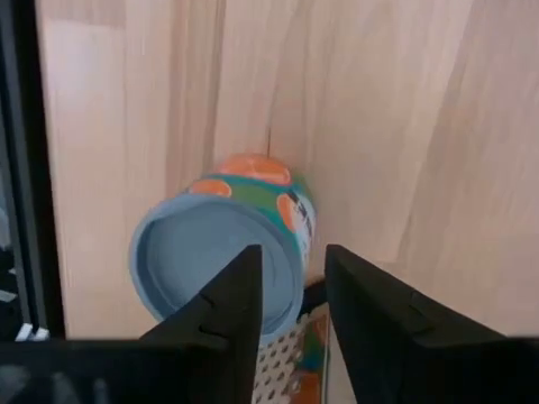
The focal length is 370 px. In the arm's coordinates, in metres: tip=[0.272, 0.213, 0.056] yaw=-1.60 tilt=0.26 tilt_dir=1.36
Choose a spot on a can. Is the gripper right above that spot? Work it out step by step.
Can: pixel (246, 207)
Spot straight below the gripper: (308, 243)
Offset right in the picture ≈ -0.020 m
Offset up in the picture ≈ 0.014 m
Picture right, in the arm's axes = (cos(yaw), sin(yaw)) = (cos(-1.60), sin(-1.60)) = (-0.029, -1.000)
Picture up, in the arm's axes = (-sin(yaw), cos(yaw)) = (1.000, -0.029)
Move = offset right × picture right + offset up × picture up = -0.020 × (-0.029, -1.000) + 0.014 × (1.000, -0.029) = (0.015, 0.020) m
New position = tip + move = (0.272, 0.213) + (0.015, 0.020) = (0.287, 0.233) m
Distance to move = √(0.015² + 0.020²) = 0.025 m
Lined up (within 0.02 m)? 0.025 ≥ 0.02, so no
